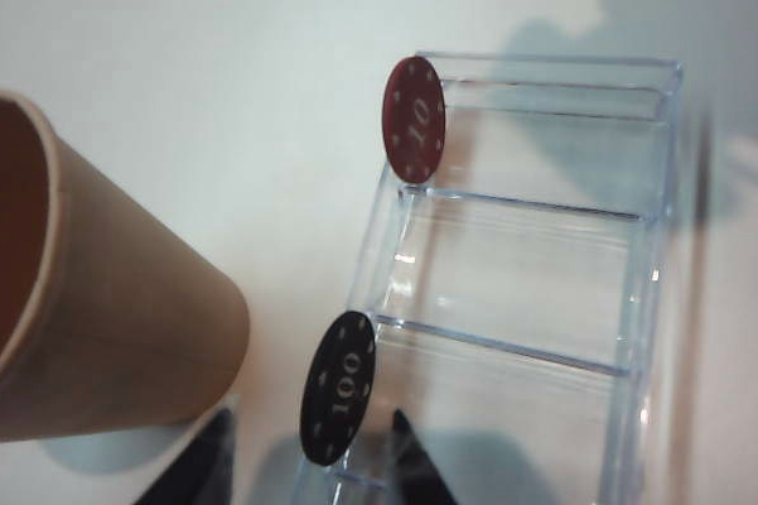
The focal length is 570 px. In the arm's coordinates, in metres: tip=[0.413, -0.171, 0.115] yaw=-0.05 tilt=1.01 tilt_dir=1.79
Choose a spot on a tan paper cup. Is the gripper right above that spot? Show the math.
Tan paper cup: pixel (95, 325)
Going straight down, the gripper lands at: (434, 453)
Gap right in the image ≈ -0.045 m
Gap up in the image ≈ 0.020 m
Image right, in the arm's axes = (cos(yaw), sin(yaw)) = (cos(-0.05), sin(-0.05)) = (0.999, -0.050)
Image up, in the arm's axes = (-sin(yaw), cos(yaw)) = (0.050, 0.999)
Move = gap right · image right + gap up · image up = -0.045 · (0.999, -0.050) + 0.020 · (0.050, 0.999) = (-0.044, 0.022) m
New position = tip + move = (0.413, -0.171) + (-0.044, 0.022) = (0.369, -0.149) m
Length of the move = √((-0.044)² + 0.022²) = 0.049 m
Lined up (within 0.02 m)? 0.049 ≥ 0.02, so no
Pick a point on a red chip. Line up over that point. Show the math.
Red chip: pixel (414, 95)
Going straight down, the gripper lands at: (434, 453)
Gap right in the image ≈ 0.006 m, after correcting for the viewing angle (in raw pixels, the point is left of the landing spot)
Gap up in the image ≈ 0.095 m
Image right, in the arm's axes = (cos(yaw), sin(yaw)) = (cos(-0.05), sin(-0.05)) = (0.999, -0.050)
Image up, in the arm's axes = (-sin(yaw), cos(yaw)) = (0.050, 0.999)
Move = gap right · image right + gap up · image up = 0.006 · (0.999, -0.050) + 0.095 · (0.050, 0.999) = (0.011, 0.095) m
New position = tip + move = (0.413, -0.171) + (0.011, 0.095) = (0.424, -0.076) m
Length of the move = √(0.011² + 0.095²) = 0.096 m
Lined up to begin with (within 0.02 m)? 0.096 ≥ 0.02, so no
